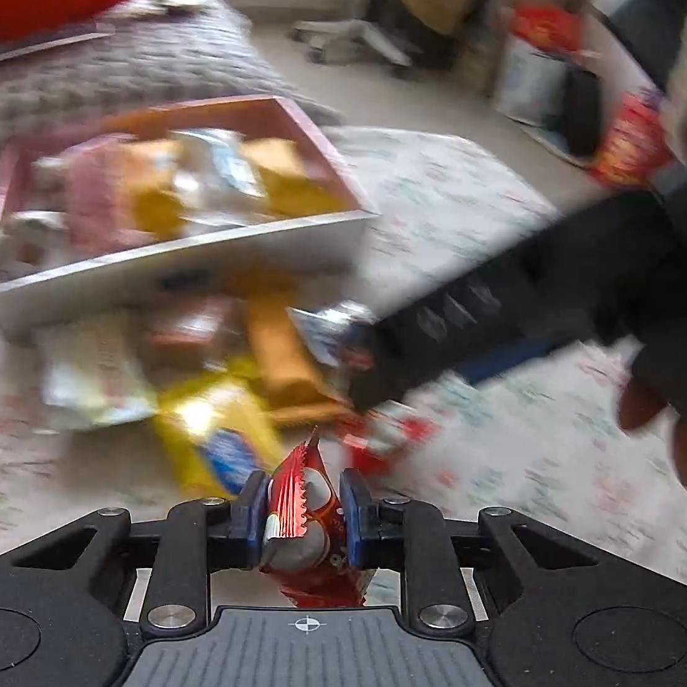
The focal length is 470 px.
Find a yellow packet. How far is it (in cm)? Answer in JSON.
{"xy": [216, 432], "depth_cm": 21.1}
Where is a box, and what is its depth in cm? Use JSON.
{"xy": [137, 277], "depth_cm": 25.5}
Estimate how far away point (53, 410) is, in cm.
21.4
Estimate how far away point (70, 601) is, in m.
0.059
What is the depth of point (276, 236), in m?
0.271
